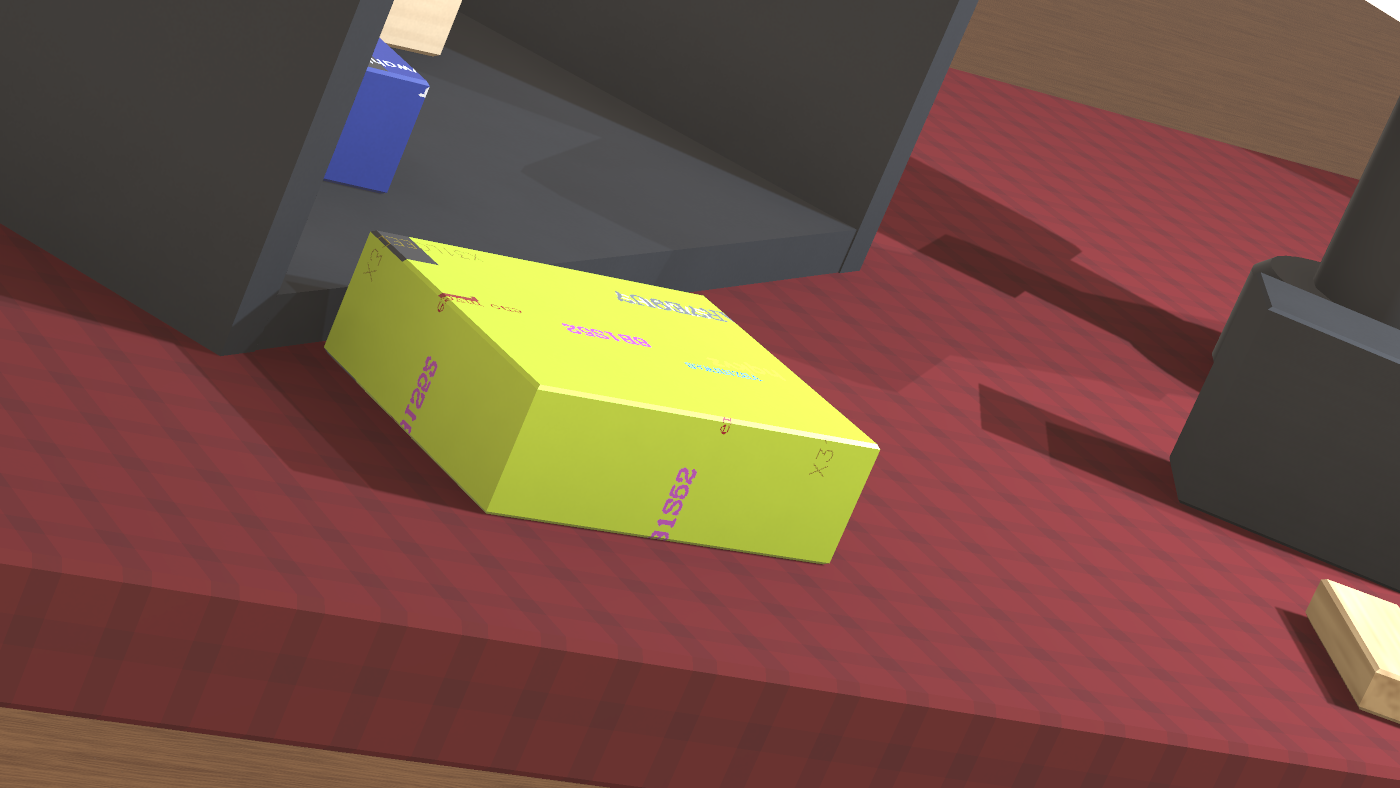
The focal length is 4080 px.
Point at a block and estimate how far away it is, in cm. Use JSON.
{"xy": [1361, 644], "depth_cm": 92.9}
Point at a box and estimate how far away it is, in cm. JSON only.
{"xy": [598, 401], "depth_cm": 80.7}
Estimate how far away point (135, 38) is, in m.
0.834
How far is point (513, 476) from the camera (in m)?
0.805
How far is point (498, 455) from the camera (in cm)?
80.5
